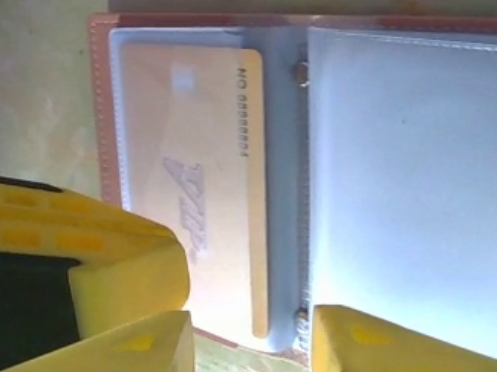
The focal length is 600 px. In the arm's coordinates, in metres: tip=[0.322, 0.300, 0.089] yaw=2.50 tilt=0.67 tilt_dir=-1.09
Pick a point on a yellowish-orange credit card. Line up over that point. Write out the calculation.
Yellowish-orange credit card: pixel (191, 103)
Going straight down, the gripper lands at: (399, 218)
Error right in the image ≈ -0.062 m
Error up in the image ≈ 0.024 m
Image right, in the arm's axes = (cos(yaw), sin(yaw)) = (cos(2.50), sin(2.50)) = (-0.801, 0.598)
Image up, in the arm's axes = (-sin(yaw), cos(yaw)) = (-0.598, -0.801)
Move = error right × image right + error up × image up = -0.062 × (-0.801, 0.598) + 0.024 × (-0.598, -0.801) = (0.035, -0.056) m
New position = tip + move = (0.322, 0.300) + (0.035, -0.056) = (0.357, 0.244) m
Length of the move = √(0.035² + (-0.056)²) = 0.066 m
Already lined up (within 0.02 m)? 0.066 ≥ 0.02, so no
